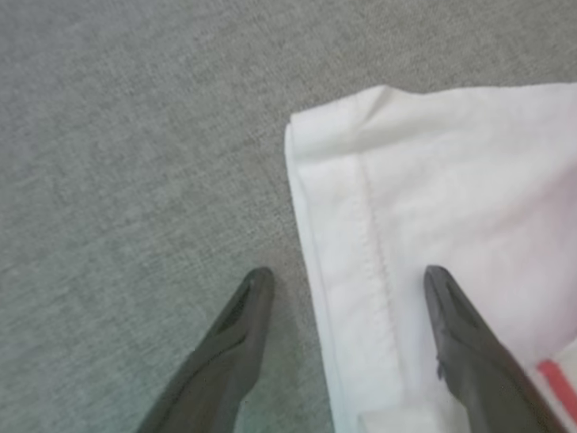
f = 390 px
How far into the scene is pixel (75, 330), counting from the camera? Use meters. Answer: 0.103
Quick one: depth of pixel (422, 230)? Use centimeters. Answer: 10.1
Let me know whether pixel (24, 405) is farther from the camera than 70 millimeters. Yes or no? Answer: yes
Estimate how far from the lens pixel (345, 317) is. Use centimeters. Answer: 9.9
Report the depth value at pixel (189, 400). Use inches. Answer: 2.7
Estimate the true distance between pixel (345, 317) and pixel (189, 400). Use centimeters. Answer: 4.4
